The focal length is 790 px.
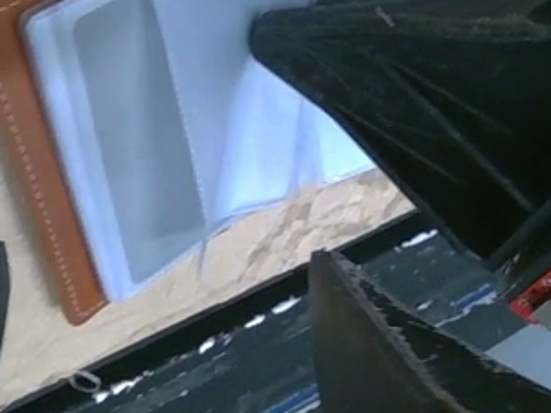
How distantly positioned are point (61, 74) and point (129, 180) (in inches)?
1.56

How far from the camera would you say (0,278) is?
5.07 inches

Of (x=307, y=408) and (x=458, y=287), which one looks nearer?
(x=307, y=408)

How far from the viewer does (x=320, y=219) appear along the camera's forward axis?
11.07 inches

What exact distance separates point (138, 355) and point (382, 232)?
0.108m

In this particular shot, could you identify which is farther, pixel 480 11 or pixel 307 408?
pixel 307 408

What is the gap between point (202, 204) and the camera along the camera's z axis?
0.739 feet

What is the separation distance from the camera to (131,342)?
0.255 meters

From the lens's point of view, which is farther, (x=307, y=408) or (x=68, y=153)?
(x=307, y=408)

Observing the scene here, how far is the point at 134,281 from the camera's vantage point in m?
0.226

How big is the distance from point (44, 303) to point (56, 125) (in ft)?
0.207

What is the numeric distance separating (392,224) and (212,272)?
0.087 m

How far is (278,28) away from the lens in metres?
0.192

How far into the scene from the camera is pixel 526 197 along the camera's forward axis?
0.575 feet

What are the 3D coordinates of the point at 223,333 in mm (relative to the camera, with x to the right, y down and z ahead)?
(-19, 44, 280)

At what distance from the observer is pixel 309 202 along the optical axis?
0.895 ft

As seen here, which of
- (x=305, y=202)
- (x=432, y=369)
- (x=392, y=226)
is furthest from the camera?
(x=392, y=226)

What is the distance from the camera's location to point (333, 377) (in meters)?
0.112

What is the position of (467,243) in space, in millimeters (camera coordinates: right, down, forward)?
(44, 8, 188)

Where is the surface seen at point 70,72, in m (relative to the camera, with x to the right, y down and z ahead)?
(-0.046, -0.030, 0.172)

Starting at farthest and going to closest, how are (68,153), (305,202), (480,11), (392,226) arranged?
(392,226), (305,202), (68,153), (480,11)

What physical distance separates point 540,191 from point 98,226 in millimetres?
107

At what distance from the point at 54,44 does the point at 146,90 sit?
1.18 inches
